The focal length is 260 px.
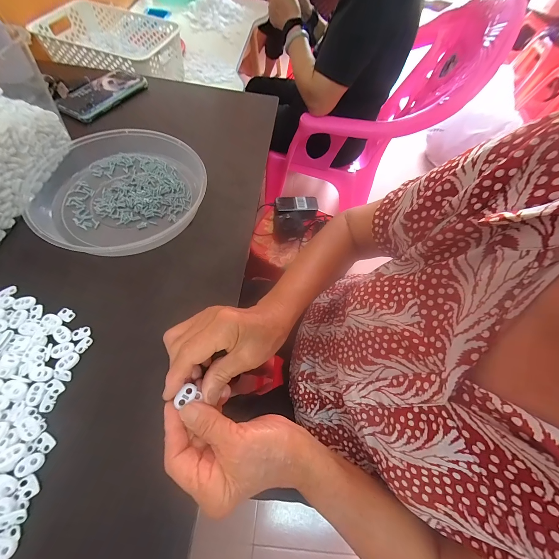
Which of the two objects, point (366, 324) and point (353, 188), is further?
point (353, 188)

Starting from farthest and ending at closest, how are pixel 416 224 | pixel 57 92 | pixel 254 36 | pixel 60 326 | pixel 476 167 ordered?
pixel 254 36, pixel 57 92, pixel 60 326, pixel 416 224, pixel 476 167

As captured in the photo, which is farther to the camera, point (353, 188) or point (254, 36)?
point (254, 36)

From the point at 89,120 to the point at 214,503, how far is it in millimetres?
620

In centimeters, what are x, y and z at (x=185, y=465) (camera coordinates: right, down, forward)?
(-6.9, 13.8, 18.9)

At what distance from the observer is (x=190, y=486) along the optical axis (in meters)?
0.18

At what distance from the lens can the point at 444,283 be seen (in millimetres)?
208

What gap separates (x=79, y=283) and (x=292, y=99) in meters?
0.93

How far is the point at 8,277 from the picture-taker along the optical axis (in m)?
0.32

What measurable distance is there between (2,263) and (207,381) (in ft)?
1.09

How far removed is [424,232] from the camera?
23.2 centimetres

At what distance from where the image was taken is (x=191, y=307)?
12.93 inches

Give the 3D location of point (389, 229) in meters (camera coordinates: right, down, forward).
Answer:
(0.120, -0.054, 0.278)

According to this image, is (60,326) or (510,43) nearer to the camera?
(60,326)

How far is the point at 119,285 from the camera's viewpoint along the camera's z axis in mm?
326

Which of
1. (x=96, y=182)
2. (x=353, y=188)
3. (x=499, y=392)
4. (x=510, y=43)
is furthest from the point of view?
(x=353, y=188)

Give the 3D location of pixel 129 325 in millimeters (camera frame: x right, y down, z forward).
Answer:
(-180, 55, 306)

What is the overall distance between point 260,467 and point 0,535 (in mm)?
232

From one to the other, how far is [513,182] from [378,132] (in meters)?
0.65

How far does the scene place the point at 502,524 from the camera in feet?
0.54

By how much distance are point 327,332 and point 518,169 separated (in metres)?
0.27

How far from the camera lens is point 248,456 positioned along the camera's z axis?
19.0 cm

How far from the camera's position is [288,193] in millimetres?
1457
